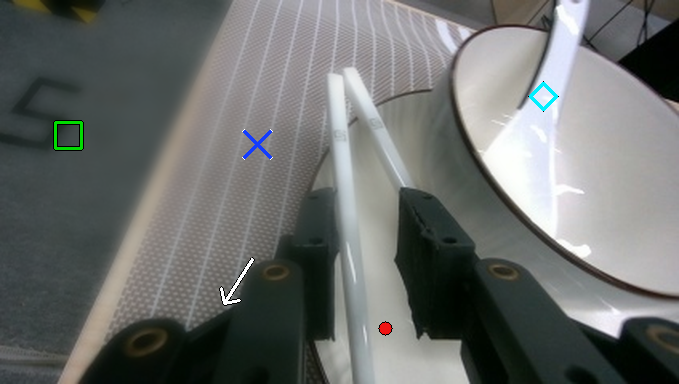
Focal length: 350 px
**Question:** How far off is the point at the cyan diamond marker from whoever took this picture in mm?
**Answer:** about 144 millimetres

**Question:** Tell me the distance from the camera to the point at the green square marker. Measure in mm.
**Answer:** about 810 millimetres

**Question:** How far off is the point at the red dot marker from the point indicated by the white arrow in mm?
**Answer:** about 62 millimetres

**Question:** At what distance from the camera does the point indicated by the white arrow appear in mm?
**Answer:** about 130 millimetres

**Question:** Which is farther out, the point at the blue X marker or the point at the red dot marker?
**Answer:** the point at the blue X marker

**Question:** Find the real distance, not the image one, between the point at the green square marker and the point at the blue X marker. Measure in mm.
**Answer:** about 885 millimetres

